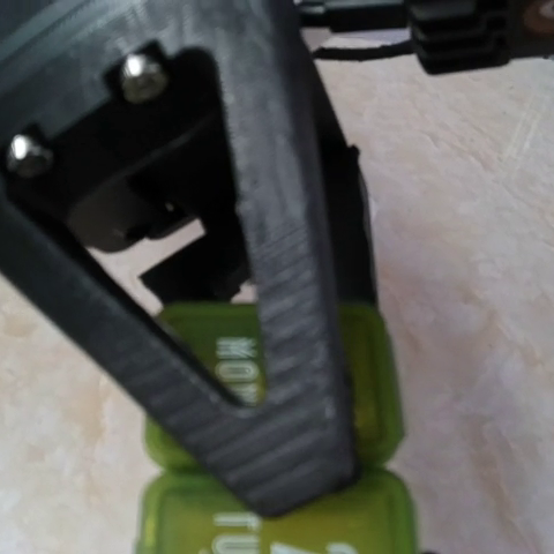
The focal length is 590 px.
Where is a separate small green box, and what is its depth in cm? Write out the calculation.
Location: (191, 516)
Opposite edges: (142, 511), (412, 511)
Apparent span = 412 - 142 = 270 px
Real span ≈ 3.9 cm
Depth = focal length * real span / apparent span = 590 * 3.9 / 270 = 8.5 cm
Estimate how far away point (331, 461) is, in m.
0.07
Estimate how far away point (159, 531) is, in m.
0.08
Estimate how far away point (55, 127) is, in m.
0.08
